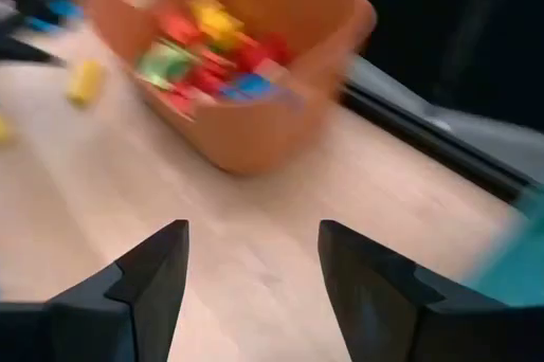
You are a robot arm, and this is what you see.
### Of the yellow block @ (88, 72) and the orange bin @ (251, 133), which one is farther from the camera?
the yellow block

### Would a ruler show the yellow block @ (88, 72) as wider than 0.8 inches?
yes

